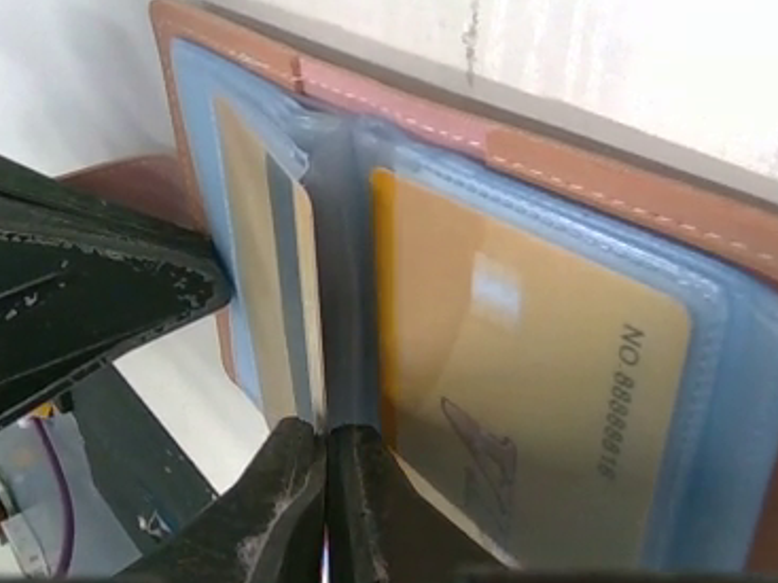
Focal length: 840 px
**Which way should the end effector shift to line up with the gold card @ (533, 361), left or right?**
Should be right.

